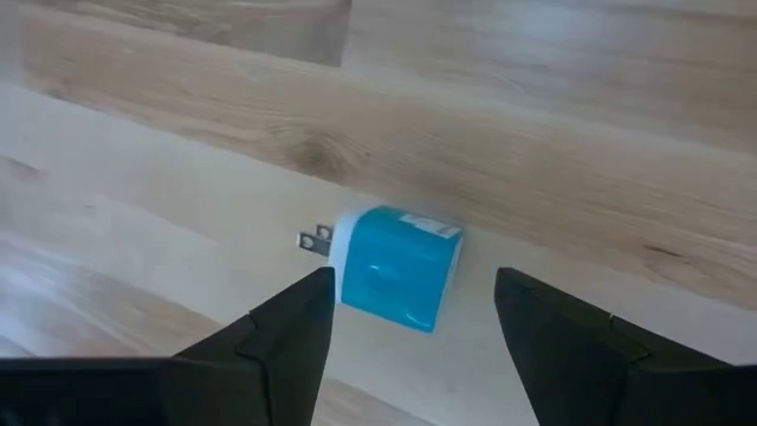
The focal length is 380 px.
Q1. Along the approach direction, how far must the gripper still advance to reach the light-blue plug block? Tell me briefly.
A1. That'd be 1.3 cm.

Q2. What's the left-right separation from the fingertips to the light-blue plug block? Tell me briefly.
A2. 0.5 cm left.

